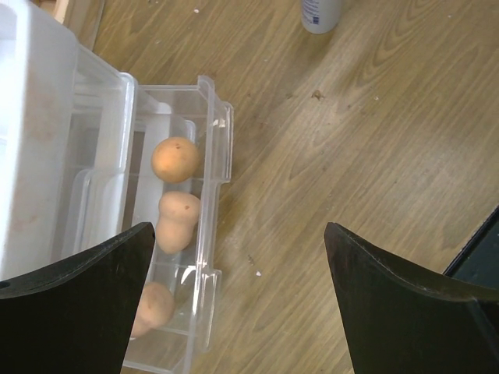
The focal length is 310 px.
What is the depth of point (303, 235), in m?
0.339
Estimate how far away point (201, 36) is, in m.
0.376
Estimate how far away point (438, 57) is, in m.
0.324
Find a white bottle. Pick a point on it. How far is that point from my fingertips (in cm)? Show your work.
Where the fingertips would meet: pixel (238, 229), depth: about 14.9 cm
White bottle: pixel (320, 13), depth: about 31.3 cm
Ahead = object depth - fingertip depth = 31.3 - 14.9 = 16.4 cm
Right of the fingertips: about 7.7 cm
Down from the fingertips: about -20.2 cm
Distance = sqrt(ahead^2 + right^2 + down^2) = sqrt(16.4^2 + 7.7^2 + (-20.2)^2) = 27.1 cm
